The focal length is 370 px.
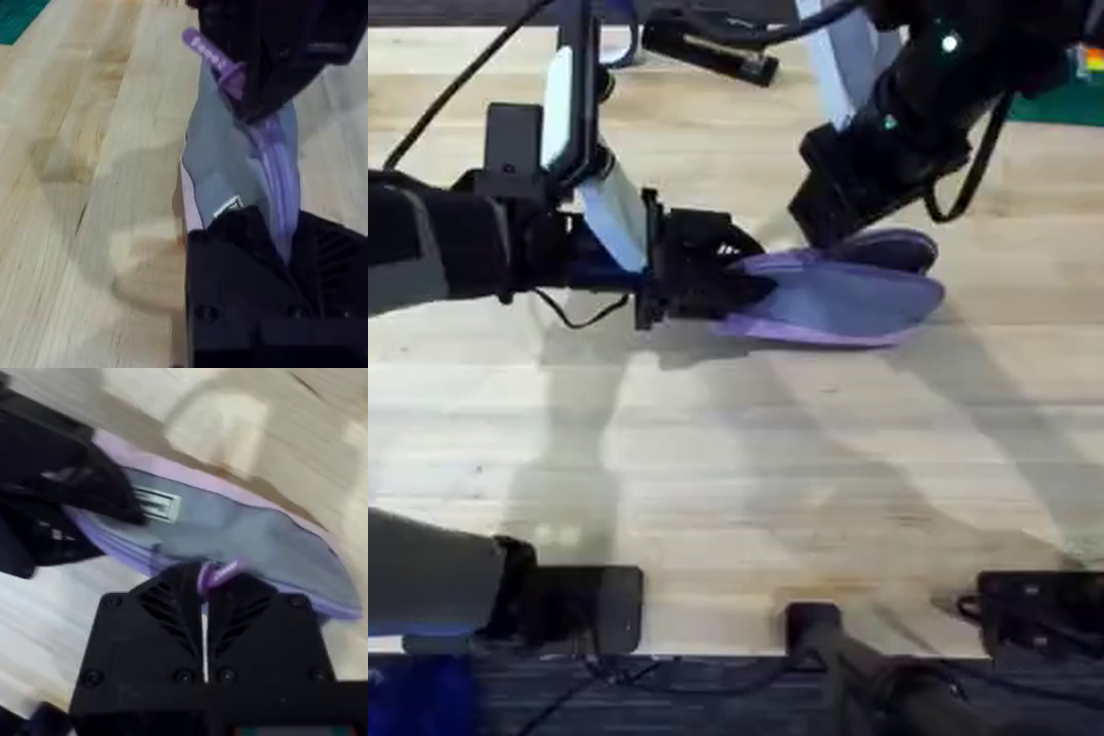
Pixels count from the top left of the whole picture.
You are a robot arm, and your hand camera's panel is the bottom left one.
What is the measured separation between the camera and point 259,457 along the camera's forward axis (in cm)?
29.1

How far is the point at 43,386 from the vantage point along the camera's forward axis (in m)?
0.298

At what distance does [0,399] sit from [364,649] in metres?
0.342

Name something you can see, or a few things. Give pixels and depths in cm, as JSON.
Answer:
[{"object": "bag", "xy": [259, 530], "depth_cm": 24.7}]

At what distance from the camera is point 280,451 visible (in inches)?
11.28

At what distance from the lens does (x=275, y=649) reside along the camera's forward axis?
11.8cm

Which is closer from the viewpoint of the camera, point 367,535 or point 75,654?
point 367,535

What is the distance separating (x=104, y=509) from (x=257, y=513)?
0.342 feet

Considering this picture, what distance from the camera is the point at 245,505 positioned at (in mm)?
258

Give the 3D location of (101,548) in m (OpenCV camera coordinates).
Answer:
(-0.048, -0.002, 0.223)

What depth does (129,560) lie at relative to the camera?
0.226m

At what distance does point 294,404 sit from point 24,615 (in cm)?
31.8

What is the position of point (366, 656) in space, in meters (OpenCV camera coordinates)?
(0.171, 0.098, 0.344)

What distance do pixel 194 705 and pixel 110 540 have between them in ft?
0.468

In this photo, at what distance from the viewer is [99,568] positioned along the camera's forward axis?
1.154ft

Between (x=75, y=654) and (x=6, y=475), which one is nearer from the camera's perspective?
(x=6, y=475)

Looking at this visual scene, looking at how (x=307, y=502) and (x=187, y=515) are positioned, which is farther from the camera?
(x=307, y=502)

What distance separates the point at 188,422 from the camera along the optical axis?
0.290 metres
